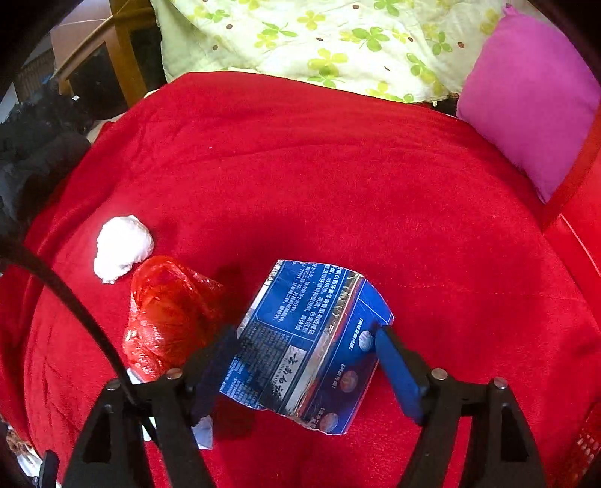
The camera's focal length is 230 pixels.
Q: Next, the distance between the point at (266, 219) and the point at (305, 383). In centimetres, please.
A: approx. 14.2cm
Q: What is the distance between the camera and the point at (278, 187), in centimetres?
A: approx. 21.6cm
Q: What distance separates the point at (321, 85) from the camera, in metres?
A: approx. 0.422m
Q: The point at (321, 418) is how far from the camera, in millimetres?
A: approx. 90mm
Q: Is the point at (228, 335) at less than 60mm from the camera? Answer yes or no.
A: no
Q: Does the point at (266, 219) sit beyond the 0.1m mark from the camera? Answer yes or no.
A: yes
